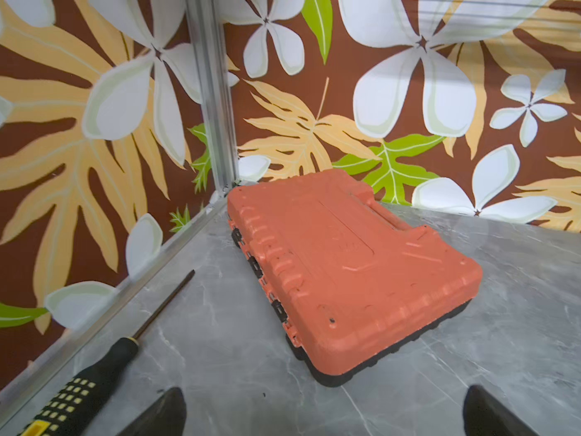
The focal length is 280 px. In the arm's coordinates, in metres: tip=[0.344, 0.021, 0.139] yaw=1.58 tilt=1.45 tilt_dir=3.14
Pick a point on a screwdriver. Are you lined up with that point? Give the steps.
Screwdriver: pixel (69, 400)
Going straight down, the gripper lands: below the image
Gap right in the image ≈ -0.165 m
Gap up in the image ≈ 0.052 m
Image right, in the arm's axes = (cos(yaw), sin(yaw)) = (cos(1.58), sin(1.58)) = (-0.009, 1.000)
Image up, in the arm's axes = (-sin(yaw), cos(yaw)) = (-1.000, -0.009)
Move = gap right · image right + gap up · image up = -0.165 · (-0.009, 1.000) + 0.052 · (-1.000, -0.009) = (-0.051, -0.165) m
New position = tip + move = (0.344, 0.021) + (-0.051, -0.165) = (0.293, -0.144) m
Distance to move = √((-0.051)² + (-0.165)²) = 0.173 m
Lined up (within 0.02 m)? 0.173 ≥ 0.02, so no
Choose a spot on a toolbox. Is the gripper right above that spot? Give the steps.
Toolbox: pixel (350, 275)
Going straight down, the gripper lands: below the image
Gap right in the image ≈ 0.029 m
Gap up in the image ≈ 0.145 m
Image right, in the arm's axes = (cos(yaw), sin(yaw)) = (cos(1.58), sin(1.58)) = (-0.009, 1.000)
Image up, in the arm's axes = (-sin(yaw), cos(yaw)) = (-1.000, -0.009)
Move = gap right · image right + gap up · image up = 0.029 · (-0.009, 1.000) + 0.145 · (-1.000, -0.009) = (-0.145, 0.028) m
New position = tip + move = (0.344, 0.021) + (-0.145, 0.028) = (0.199, 0.049) m
Distance to move = √((-0.145)² + 0.028²) = 0.148 m
Lined up (within 0.02 m)? 0.148 ≥ 0.02, so no
